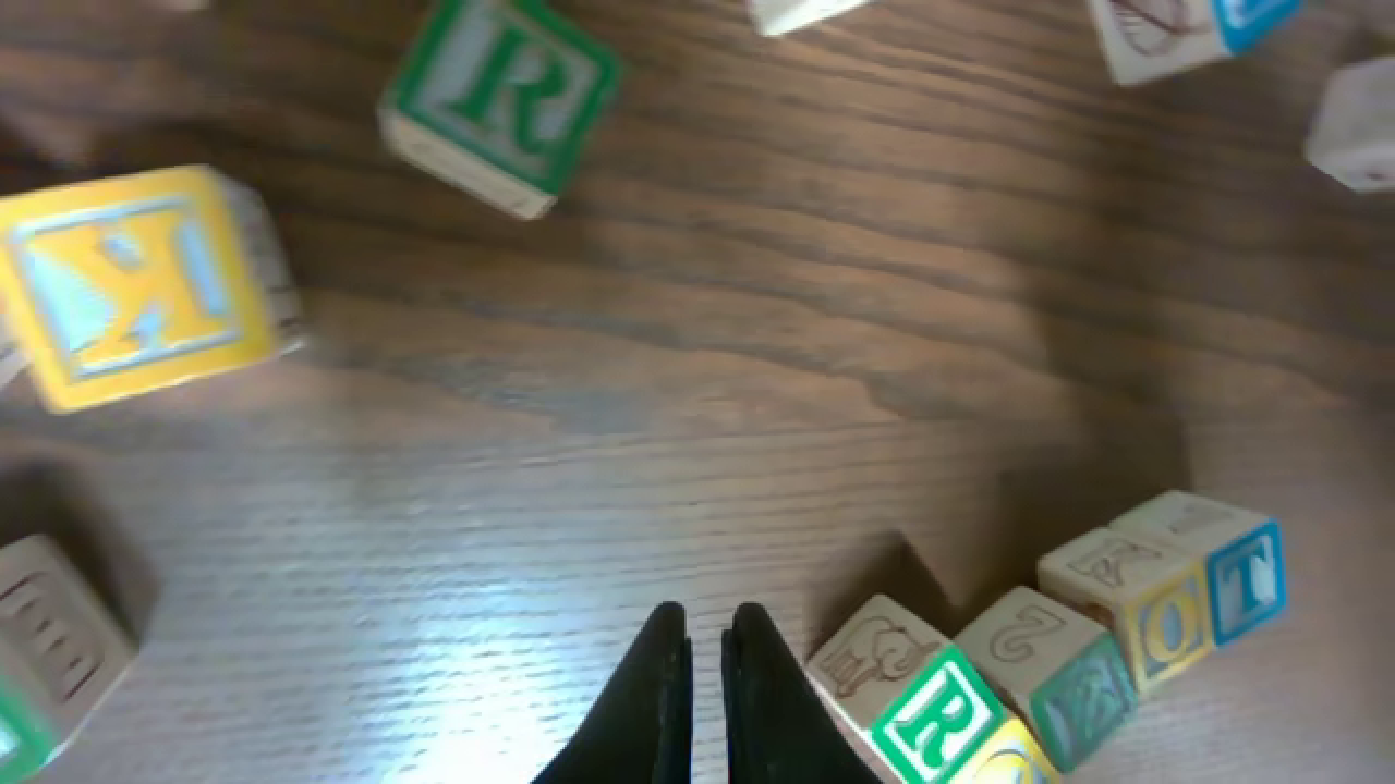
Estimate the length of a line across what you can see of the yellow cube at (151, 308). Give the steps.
Real size ≈ 3.0 cm
Endpoints: (118, 180), (171, 384)
Size in pixels = sqrt((171 - 118)^2 + (384 - 180)^2) = 211 px
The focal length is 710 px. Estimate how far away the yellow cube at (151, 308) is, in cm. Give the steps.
Depth = focal length * real size / size in pixels = 710 * 3.0 / 211 = 10.1 cm
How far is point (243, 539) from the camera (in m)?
0.14
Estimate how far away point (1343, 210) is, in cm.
23.8
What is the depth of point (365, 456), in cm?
14.5
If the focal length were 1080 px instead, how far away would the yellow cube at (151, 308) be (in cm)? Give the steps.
Depth = focal length * real size / size in pixels = 1080 * 3.0 / 211 = 15.4 cm
